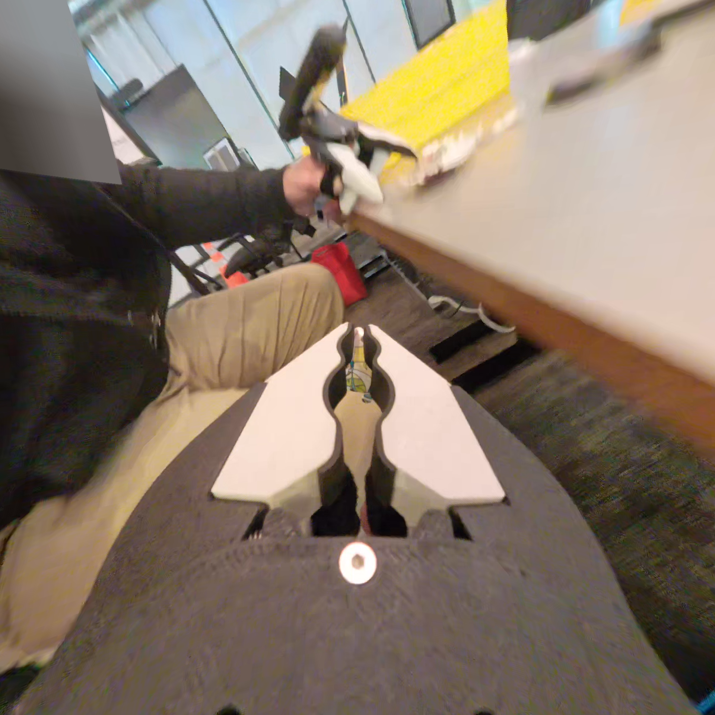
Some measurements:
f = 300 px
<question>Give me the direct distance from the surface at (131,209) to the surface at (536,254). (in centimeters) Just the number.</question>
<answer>50.3</answer>
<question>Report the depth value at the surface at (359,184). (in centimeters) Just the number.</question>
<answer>34.9</answer>
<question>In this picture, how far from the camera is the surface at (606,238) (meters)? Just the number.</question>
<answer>0.120</answer>
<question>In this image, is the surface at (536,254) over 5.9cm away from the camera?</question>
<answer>yes</answer>
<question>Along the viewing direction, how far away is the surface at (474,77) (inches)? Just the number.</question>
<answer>17.8</answer>
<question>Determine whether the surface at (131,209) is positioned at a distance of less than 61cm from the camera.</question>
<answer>yes</answer>
